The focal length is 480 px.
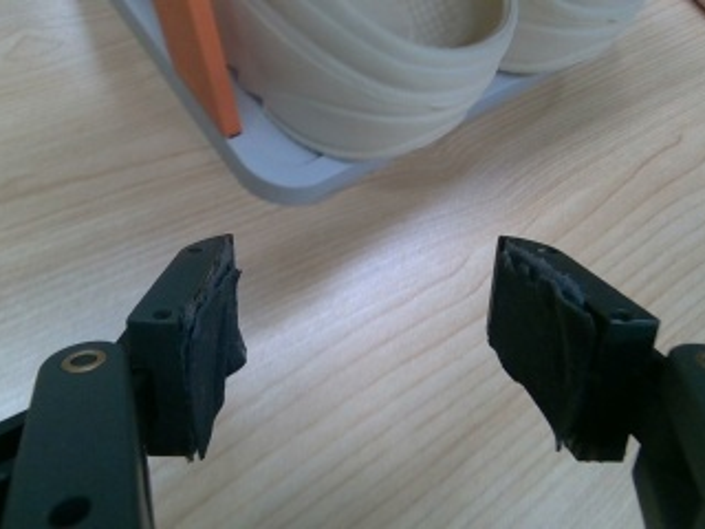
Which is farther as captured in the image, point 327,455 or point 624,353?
point 327,455

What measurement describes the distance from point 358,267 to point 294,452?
67 millimetres

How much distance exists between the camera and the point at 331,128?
16.4 centimetres

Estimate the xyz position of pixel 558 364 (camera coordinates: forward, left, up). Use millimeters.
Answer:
(84, -35, -17)

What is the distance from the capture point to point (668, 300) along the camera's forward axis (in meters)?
0.212

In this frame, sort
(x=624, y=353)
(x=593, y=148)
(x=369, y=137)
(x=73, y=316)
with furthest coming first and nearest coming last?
(x=593, y=148)
(x=369, y=137)
(x=73, y=316)
(x=624, y=353)

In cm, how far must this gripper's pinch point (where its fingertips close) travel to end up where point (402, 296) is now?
6.7

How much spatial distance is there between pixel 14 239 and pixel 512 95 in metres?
0.217

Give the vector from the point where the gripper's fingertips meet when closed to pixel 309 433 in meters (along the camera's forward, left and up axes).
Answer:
(0.035, 0.015, -0.050)

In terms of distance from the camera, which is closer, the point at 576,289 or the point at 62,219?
the point at 576,289

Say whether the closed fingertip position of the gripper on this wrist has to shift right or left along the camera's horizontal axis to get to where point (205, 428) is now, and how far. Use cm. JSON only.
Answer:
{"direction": "left", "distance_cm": 2.7}

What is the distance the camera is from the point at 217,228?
166mm

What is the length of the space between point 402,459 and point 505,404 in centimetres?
4.4

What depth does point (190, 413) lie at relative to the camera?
2.88 inches

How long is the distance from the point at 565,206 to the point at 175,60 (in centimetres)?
17.2

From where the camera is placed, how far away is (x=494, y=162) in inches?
8.53

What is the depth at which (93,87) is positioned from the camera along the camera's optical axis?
0.175 meters

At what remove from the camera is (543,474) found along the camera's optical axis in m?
0.164

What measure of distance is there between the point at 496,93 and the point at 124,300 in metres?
0.179

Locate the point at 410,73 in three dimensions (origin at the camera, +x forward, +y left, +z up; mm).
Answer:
(144, -17, 57)

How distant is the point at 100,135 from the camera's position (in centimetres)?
16.8

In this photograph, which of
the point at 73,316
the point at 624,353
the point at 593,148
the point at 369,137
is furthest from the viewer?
the point at 593,148

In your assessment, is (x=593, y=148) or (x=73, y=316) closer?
(x=73, y=316)

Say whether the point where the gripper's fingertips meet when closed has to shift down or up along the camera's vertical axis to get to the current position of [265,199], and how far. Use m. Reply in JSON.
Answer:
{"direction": "up", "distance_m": 0.026}

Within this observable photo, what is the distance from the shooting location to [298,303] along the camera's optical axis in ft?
0.536

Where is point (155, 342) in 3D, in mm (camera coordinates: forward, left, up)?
(69, 30, -12)

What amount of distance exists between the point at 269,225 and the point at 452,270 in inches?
2.82
